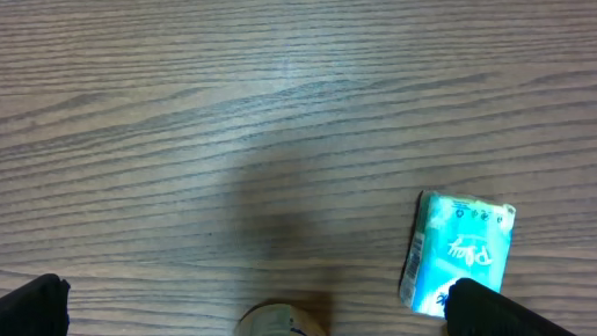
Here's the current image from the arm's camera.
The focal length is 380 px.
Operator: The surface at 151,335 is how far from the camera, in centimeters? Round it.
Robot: 26 centimeters
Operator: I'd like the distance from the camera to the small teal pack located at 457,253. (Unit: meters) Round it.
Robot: 0.23 meters
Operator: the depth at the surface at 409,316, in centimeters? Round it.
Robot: 26 centimeters
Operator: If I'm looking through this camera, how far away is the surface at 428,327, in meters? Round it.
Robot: 0.26 meters
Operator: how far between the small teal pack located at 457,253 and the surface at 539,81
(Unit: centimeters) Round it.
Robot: 13 centimeters
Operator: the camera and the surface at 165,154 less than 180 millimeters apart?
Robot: no
